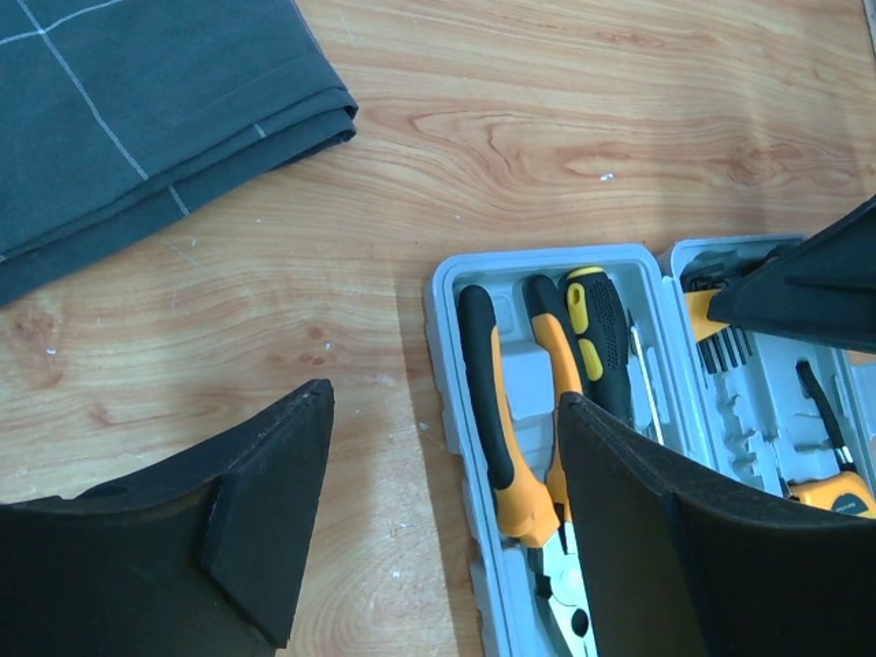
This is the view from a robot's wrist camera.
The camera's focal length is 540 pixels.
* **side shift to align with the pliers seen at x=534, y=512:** 3.5 centimetres to the right
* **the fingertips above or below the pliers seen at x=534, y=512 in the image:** above
